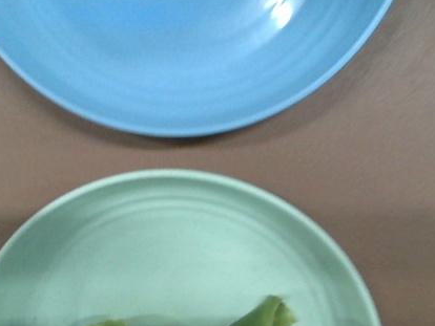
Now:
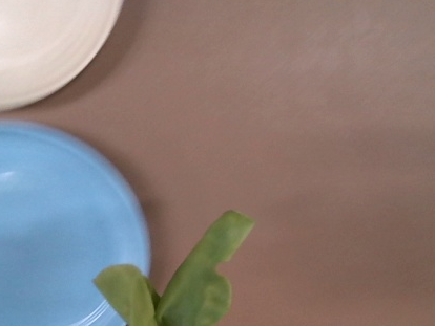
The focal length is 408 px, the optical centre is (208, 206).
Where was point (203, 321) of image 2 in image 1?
moved
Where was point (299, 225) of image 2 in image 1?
out of view
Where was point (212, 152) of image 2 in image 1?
out of view
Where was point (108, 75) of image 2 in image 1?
out of view
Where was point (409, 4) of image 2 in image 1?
out of view
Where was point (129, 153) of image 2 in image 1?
out of view
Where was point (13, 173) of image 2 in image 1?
out of view
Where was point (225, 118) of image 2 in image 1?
out of view
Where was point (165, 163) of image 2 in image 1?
out of view
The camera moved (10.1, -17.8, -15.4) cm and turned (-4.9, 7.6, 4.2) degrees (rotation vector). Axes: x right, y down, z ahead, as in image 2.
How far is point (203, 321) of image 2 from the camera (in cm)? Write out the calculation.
Match in image 1: it moved, so can't triangulate
Depth: about 13.5 cm
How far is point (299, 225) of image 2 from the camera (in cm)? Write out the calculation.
Match in image 1: out of view, so can't triangulate
Depth: about 34.1 cm
